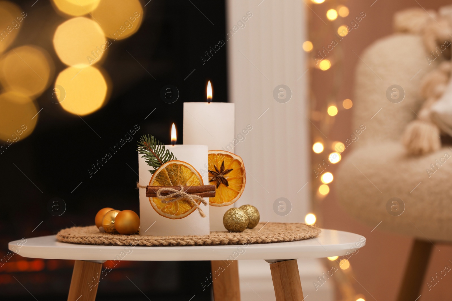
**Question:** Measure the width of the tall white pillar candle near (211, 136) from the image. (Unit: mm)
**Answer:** Around 64 mm across.

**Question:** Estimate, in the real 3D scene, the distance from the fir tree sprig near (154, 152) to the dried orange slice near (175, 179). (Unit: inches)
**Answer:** Roughly 1.7 in.

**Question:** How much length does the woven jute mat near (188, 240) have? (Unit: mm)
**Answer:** 279 mm, roughly.

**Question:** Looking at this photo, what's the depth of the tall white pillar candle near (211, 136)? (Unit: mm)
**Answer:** 761 mm from the camera.

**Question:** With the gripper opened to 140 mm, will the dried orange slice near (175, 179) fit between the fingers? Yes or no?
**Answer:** Yes.

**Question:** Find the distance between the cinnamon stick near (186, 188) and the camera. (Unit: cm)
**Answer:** I'd say 65.4 cm.

